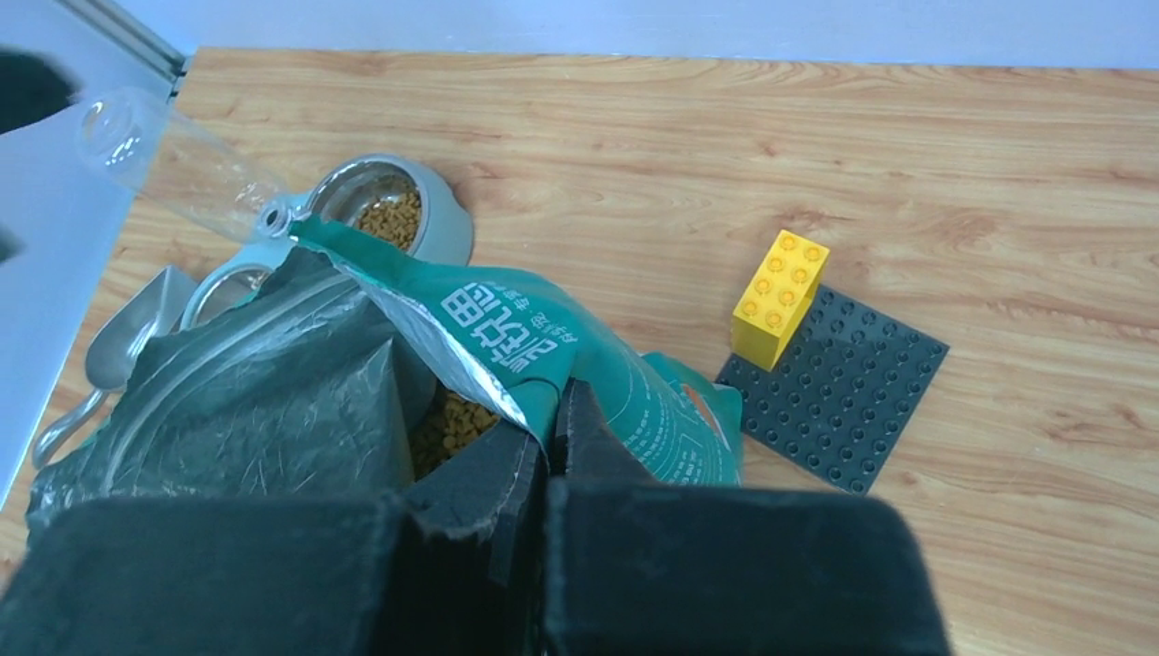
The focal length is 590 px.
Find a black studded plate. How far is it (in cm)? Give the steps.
Location: (831, 406)
Opposite edges: (781, 454), (865, 306)
Span in pixels = √((865 - 781)² + (454 - 306)²) = 170 px
True span ≈ 12.7 cm
Depth = focal length × true span / span in pixels = 590 × 12.7 / 170 = 44.1 cm
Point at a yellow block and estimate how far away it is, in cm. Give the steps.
Location: (774, 304)
Opposite edges: (749, 283), (804, 313)
Span in pixels = √((804 - 749)² + (313 - 283)²) = 63 px
True span ≈ 4.0 cm
Depth = focal length × true span / span in pixels = 590 × 4.0 / 63 = 37.5 cm
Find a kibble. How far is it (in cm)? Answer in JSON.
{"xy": [388, 219], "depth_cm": 55.2}
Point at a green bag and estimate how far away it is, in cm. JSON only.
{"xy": [496, 328], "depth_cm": 14.2}
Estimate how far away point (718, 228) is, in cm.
49.1
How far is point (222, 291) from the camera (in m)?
0.55
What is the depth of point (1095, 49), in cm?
43.0
